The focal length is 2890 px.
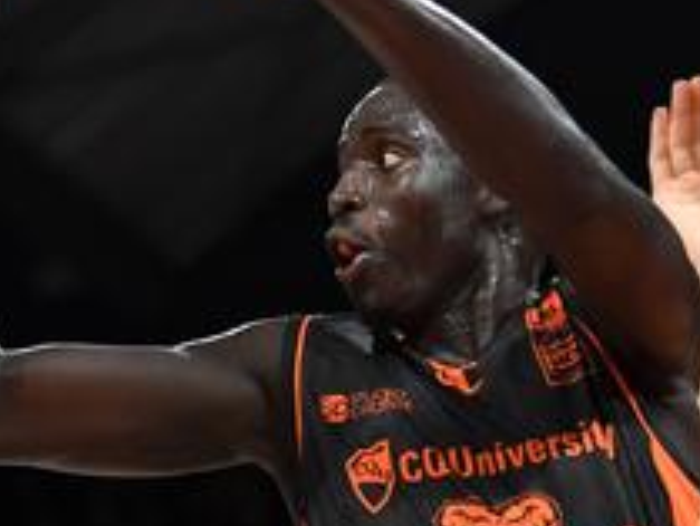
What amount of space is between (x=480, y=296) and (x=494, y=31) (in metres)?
12.4

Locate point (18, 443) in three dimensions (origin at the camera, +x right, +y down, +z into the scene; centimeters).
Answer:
(-41, 22, 356)

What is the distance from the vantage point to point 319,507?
3619 mm

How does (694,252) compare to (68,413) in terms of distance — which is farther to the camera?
(694,252)

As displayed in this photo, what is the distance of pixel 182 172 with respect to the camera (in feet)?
62.3

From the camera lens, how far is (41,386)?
3.55 m

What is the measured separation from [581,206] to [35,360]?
0.71 metres

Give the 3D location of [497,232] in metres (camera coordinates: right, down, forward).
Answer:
(0.19, -0.04, 3.75)

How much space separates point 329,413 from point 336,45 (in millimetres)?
13405

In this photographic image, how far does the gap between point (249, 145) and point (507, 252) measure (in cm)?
1497

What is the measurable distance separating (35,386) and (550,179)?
700mm

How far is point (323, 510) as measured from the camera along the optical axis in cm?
361

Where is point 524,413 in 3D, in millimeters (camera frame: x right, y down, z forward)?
(217, 188, 3591)

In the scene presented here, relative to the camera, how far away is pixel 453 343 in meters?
3.72

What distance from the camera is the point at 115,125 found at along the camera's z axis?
59.7 feet

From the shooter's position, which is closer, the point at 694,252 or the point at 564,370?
the point at 564,370

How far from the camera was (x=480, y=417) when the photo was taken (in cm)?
360

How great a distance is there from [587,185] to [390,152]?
40 centimetres

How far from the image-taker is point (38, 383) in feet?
11.7

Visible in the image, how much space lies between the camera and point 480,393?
363cm
